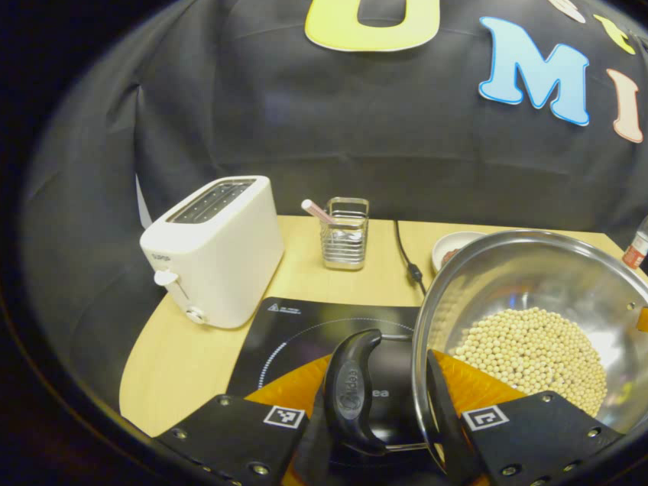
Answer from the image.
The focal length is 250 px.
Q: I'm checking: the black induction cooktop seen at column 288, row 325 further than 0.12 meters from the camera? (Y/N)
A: Y
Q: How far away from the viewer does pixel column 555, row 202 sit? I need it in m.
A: 0.471
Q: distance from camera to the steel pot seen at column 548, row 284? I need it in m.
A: 0.172
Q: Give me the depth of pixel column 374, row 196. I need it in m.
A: 0.591
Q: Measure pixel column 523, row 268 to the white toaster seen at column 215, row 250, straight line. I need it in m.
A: 0.335
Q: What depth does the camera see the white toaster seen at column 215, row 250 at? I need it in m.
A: 0.273
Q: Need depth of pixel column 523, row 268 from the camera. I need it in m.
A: 0.180
